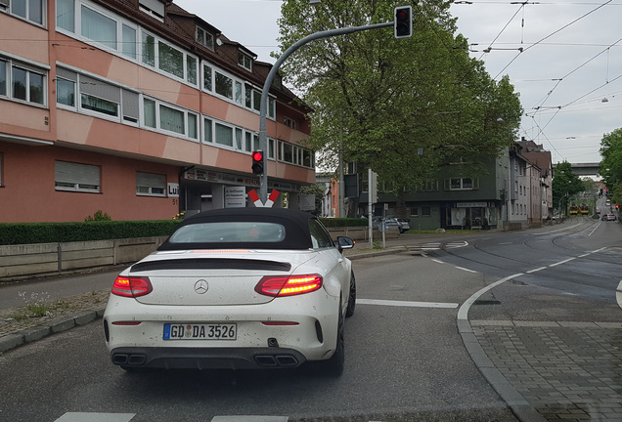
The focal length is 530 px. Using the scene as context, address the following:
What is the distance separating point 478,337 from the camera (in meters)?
6.08

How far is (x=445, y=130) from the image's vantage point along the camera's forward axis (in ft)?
107

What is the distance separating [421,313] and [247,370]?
143 inches

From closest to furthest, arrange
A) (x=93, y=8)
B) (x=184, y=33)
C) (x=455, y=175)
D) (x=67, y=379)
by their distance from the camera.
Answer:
(x=67, y=379), (x=93, y=8), (x=184, y=33), (x=455, y=175)

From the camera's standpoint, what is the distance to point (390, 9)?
27.4 meters

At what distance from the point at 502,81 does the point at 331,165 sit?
20255 mm

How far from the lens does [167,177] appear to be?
24703 mm

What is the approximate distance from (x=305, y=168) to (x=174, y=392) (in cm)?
3538

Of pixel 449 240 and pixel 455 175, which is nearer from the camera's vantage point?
pixel 449 240

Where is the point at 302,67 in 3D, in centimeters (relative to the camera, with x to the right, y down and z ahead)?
(-49, -844, 3103)

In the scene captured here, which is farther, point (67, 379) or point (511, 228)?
point (511, 228)

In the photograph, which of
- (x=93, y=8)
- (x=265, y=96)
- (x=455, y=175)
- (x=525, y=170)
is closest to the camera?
(x=265, y=96)

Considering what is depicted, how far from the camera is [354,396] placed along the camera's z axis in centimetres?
417

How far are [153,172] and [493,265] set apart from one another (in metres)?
15.2

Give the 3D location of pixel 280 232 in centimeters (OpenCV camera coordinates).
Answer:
(-30, 20, 507)

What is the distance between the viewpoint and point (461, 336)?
6172 millimetres

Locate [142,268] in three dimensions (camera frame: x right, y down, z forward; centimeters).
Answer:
(-136, 46, 426)

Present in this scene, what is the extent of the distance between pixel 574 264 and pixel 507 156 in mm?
50601

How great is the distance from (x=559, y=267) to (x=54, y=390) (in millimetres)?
13625

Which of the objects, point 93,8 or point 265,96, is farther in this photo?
point 93,8

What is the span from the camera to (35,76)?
16516mm

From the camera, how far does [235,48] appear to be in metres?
30.4

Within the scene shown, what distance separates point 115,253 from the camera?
14633 mm
